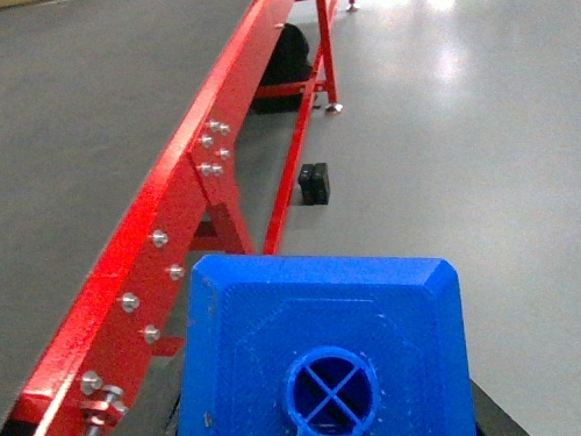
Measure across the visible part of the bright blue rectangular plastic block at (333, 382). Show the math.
Actual size ~ 4.2 cm
Edges: (184, 382), (468, 382)
Size in pixels = 468 - 184 = 284 px
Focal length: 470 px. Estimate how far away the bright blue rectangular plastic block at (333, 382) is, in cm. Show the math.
Distance = focal length * actual size / size in pixels = 470 * 4.2 / 284 = 7.0 cm
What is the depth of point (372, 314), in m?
0.069
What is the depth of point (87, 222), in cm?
54.2
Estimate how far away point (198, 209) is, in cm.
64.6
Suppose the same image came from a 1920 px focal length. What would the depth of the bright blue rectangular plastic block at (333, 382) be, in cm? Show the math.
Distance = focal length * actual size / size in pixels = 1920 * 4.2 / 284 = 28.4 cm
